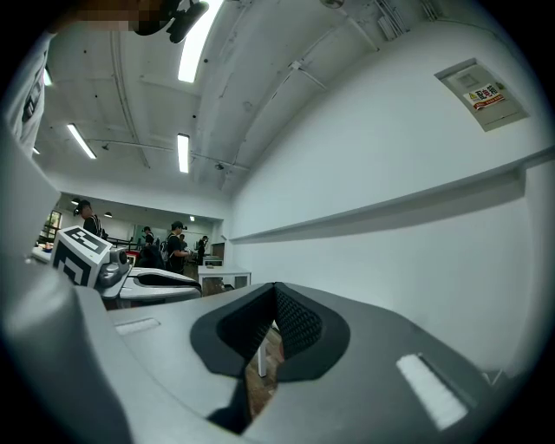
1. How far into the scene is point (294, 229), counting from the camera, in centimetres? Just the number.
156.6
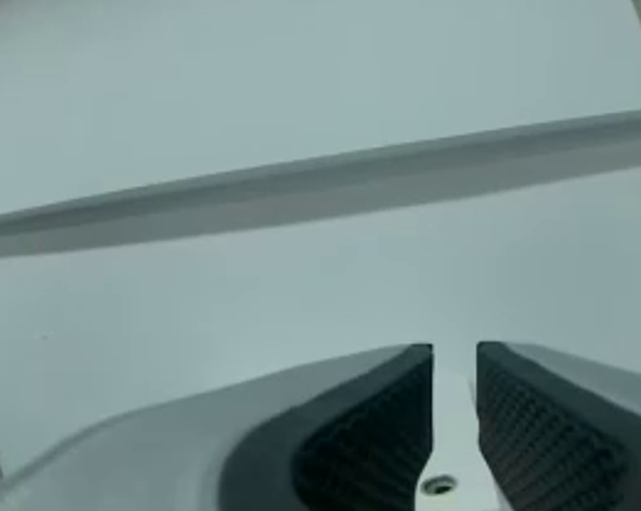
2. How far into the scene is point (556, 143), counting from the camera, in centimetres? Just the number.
94.4
